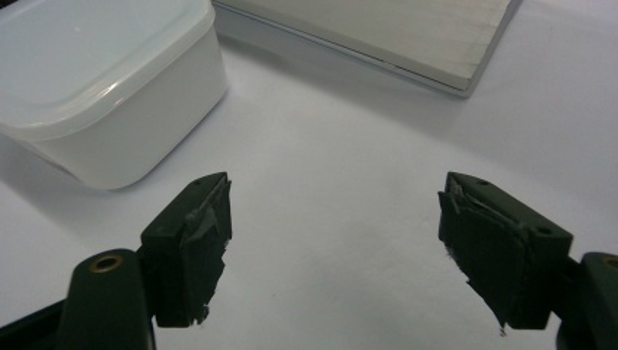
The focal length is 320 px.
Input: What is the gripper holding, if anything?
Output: Nothing; its fingers are open and empty.
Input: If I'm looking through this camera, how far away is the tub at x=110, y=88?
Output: 14.1 cm
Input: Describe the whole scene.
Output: Two dark gripper fingers with worn, ragged inner pads reach in from the lower left and lower right over a white surface. A white plastic container with a translucent lid sits at the upper left, partly out of frame. A flat, pale panel-like object with a straight edge and a corner showing is at the top.
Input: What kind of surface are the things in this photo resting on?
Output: They are resting on a plain, smooth white surface.
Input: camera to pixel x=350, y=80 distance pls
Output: 23.3 cm
